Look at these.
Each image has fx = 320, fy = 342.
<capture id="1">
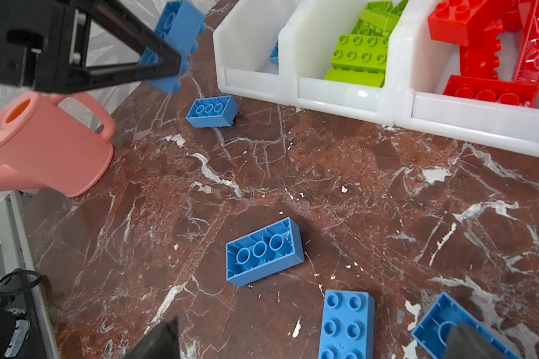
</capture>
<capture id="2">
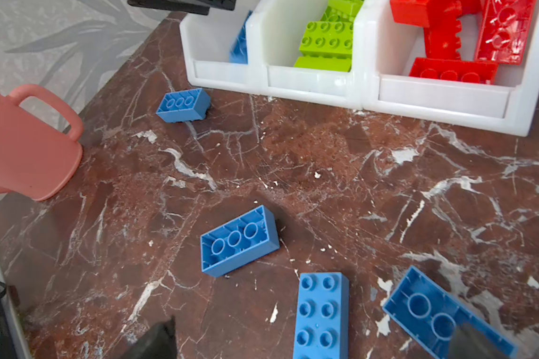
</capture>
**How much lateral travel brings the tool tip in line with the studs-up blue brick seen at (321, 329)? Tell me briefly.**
Estimate: 1.1 centimetres right.

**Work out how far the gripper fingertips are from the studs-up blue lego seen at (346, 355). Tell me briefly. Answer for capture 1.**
Looks like 12.5 centimetres.

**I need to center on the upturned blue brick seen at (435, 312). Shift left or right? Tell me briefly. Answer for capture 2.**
Right, as far as I can tell.

